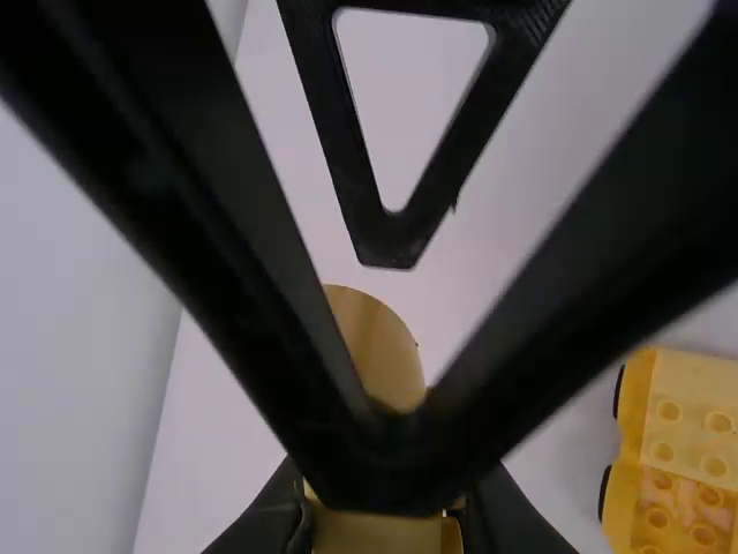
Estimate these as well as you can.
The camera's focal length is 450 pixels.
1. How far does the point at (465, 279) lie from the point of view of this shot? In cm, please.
28 cm
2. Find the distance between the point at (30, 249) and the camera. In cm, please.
37 cm
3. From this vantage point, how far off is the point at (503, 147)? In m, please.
0.28 m
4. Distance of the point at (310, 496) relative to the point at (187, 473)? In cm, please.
43 cm
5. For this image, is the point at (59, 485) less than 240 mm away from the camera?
nope
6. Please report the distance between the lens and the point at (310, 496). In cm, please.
6 cm
